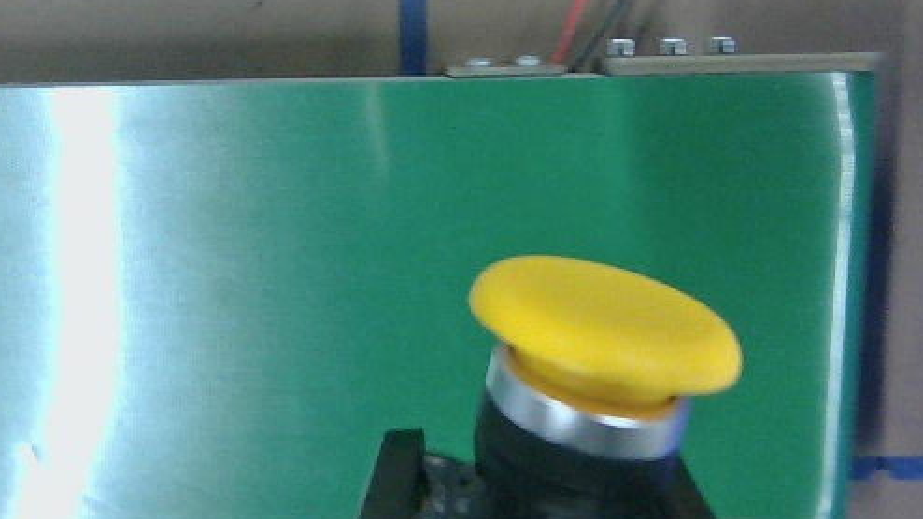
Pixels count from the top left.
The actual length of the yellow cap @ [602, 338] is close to 4.4 centimeters.
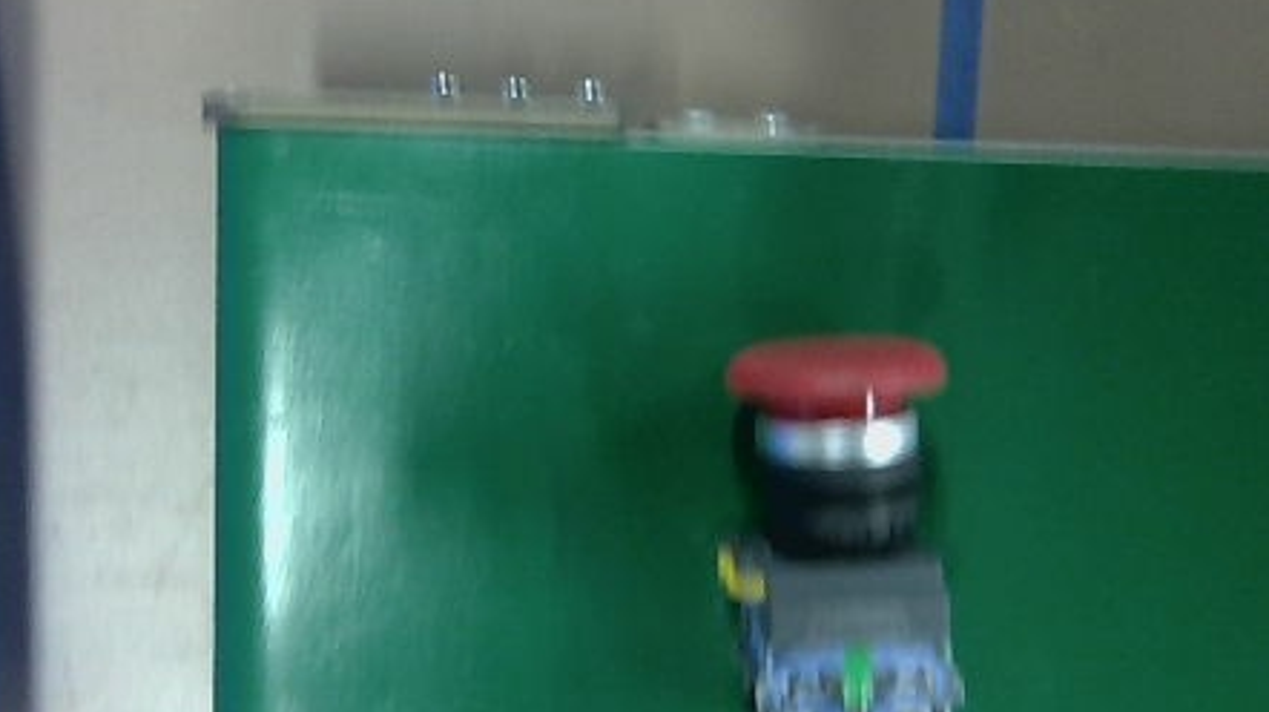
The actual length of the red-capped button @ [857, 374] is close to 4.2 centimeters.
